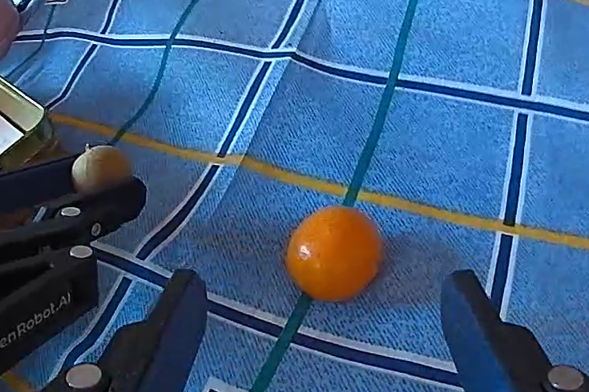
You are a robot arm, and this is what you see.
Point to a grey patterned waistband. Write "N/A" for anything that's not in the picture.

N/A

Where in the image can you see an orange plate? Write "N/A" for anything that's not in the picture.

N/A

